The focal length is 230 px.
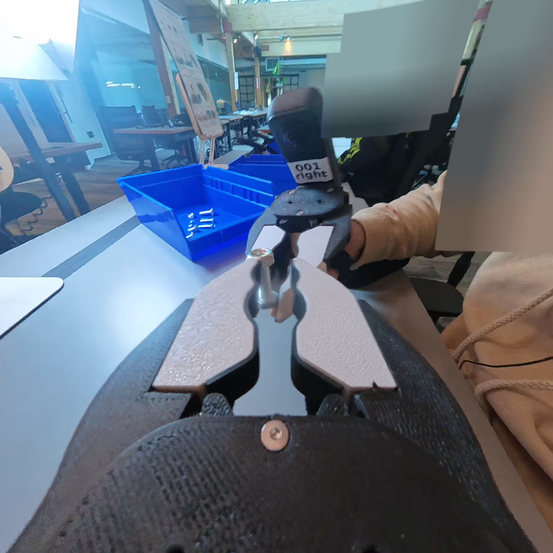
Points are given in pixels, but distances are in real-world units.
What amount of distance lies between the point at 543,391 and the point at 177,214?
68.1 centimetres

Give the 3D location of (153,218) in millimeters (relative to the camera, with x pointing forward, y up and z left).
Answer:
(456, 115, 241)

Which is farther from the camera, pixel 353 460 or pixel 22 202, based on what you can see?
pixel 22 202

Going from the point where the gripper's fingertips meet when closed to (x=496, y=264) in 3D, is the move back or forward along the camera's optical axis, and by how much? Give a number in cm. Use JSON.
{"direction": "forward", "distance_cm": 10.7}

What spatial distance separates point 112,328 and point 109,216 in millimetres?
443

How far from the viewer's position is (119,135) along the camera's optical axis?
301.8 cm

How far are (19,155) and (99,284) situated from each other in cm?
175.8

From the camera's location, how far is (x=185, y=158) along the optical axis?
4371 mm

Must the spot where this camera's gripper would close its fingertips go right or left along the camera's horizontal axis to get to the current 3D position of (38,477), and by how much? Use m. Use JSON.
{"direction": "left", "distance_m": 0.182}

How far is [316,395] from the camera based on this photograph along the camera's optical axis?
7.2cm

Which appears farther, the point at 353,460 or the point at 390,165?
the point at 390,165

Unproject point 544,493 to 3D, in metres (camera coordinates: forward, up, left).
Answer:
(0.172, -0.161, -0.199)

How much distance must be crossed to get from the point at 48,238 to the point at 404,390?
27.76 inches

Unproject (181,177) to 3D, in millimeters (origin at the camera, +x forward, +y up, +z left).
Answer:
(607, 259, 250)

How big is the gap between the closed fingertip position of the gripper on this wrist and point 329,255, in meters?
0.054

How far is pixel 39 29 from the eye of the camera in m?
0.454

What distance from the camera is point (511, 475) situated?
0.175 m

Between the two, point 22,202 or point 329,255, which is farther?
point 22,202

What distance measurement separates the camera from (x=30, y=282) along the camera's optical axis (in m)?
0.372

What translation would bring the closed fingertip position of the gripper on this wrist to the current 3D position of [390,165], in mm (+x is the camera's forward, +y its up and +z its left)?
(782, 435, -458)

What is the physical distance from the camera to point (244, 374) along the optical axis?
71 millimetres

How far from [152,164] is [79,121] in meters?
2.783

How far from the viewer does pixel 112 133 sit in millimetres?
3069

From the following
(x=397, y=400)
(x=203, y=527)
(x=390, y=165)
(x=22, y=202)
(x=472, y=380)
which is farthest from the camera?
(x=22, y=202)

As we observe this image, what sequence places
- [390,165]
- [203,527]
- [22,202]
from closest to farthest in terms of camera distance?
[203,527] < [390,165] < [22,202]

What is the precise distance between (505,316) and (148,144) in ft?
12.454

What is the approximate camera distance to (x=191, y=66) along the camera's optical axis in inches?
39.68
